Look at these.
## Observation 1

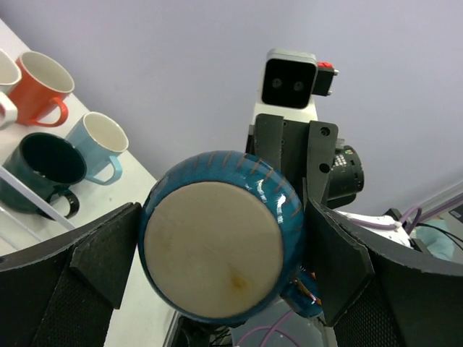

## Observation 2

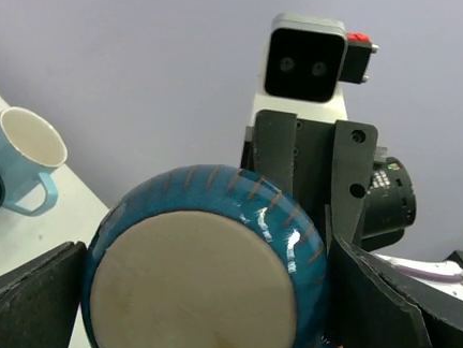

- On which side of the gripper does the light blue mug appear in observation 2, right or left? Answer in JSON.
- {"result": "left"}
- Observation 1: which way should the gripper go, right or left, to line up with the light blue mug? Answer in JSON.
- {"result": "left"}
